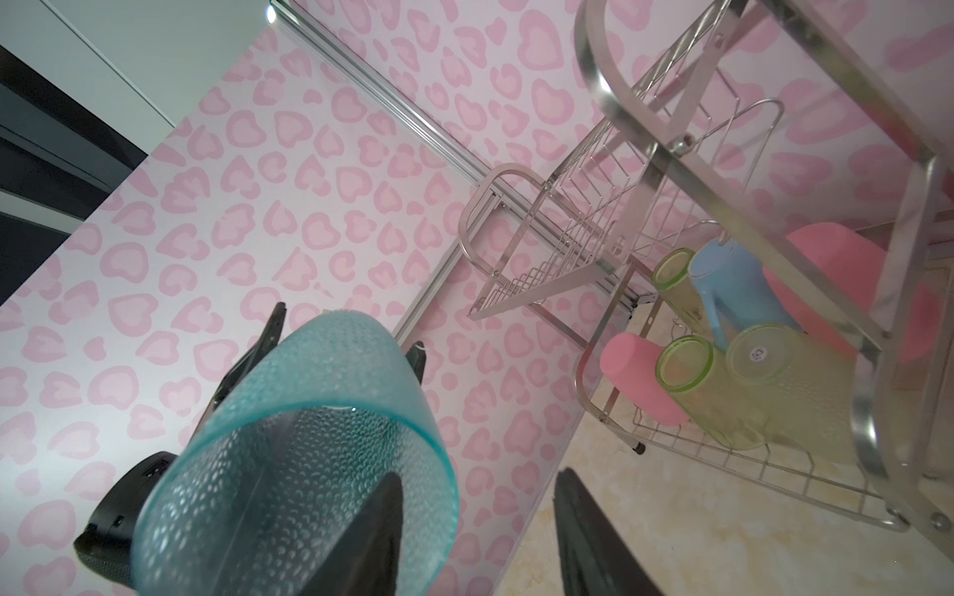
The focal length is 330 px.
Tapping the dish rack at (x=637, y=195) on its left edge sends it which way, toward the centre or away from the centre of the image?
A: away from the centre
B: toward the centre
-> A
If the light-blue handled mug at (x=727, y=278) were knocked straight sideways toward the closer of the photo's left and right edges, which edge would it head for, right or left?
A: right
B: left
-> A
Someone directly in front of the camera, looking back at it, wants to face the dish rack at (x=637, y=195). Should they turn left or right?
A: left
B: right
-> A
If the gripper must move toward the light-blue handled mug at (x=727, y=278), should it shift left or right in the camera image?
A: right
B: left
-> A
